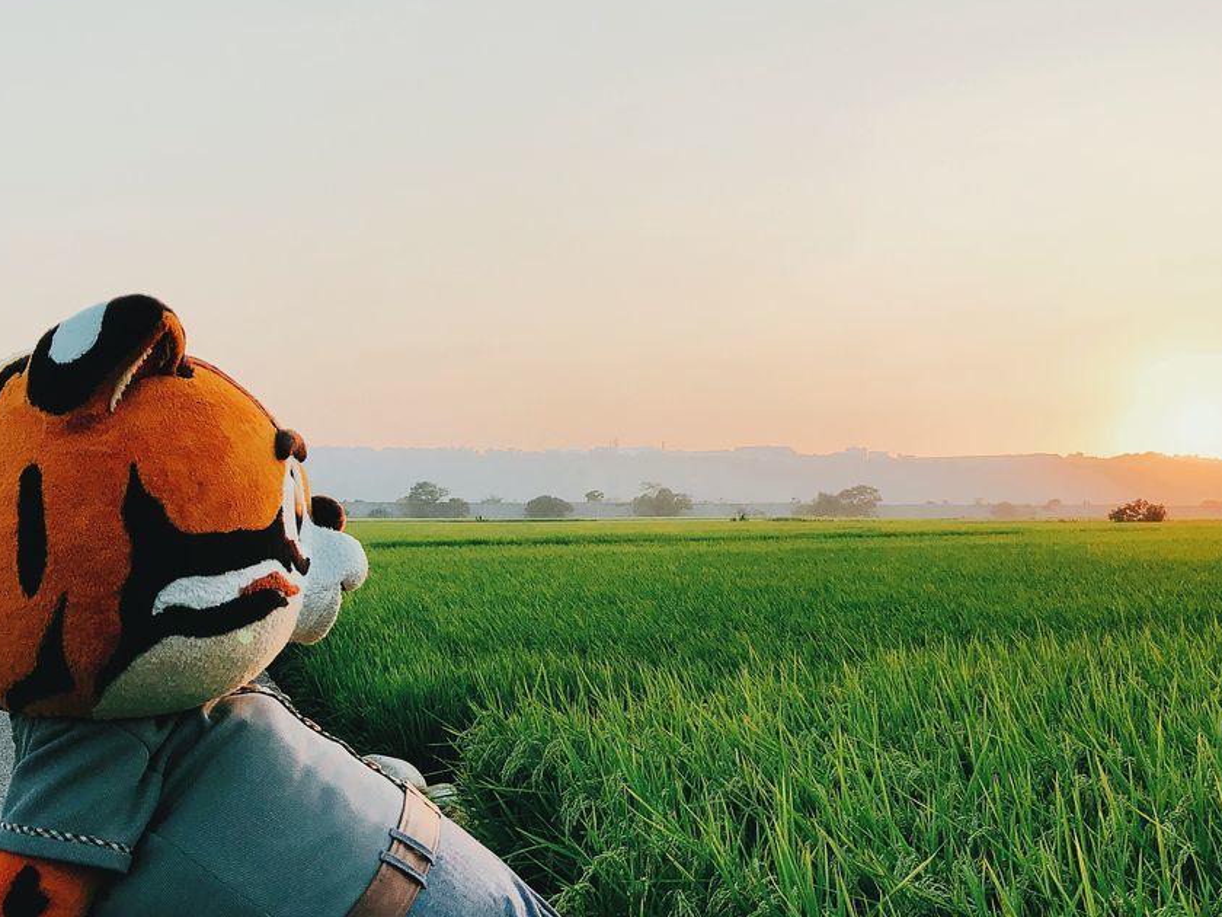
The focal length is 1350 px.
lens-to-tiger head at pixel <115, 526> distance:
1.69 m.
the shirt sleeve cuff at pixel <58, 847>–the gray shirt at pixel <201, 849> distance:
0.17 m.
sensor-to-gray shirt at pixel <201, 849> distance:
1.75 m.
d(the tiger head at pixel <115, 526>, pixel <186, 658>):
0.19 m.
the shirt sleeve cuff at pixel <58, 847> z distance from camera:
1.69 m.
